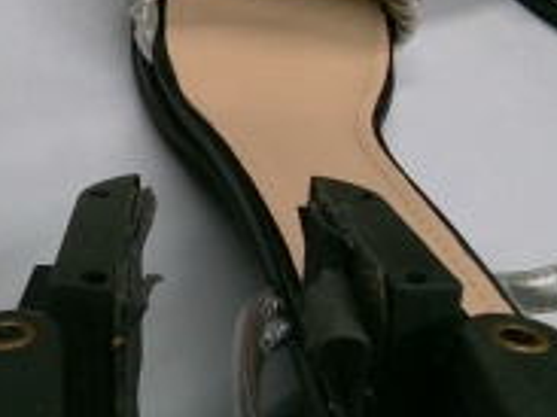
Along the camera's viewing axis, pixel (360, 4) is 227mm out.
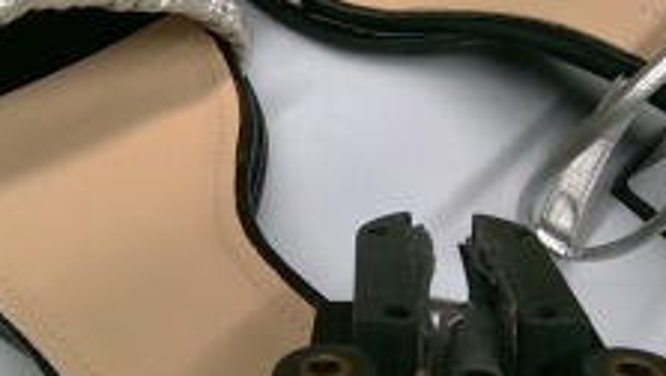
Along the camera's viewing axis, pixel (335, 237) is 177mm out.
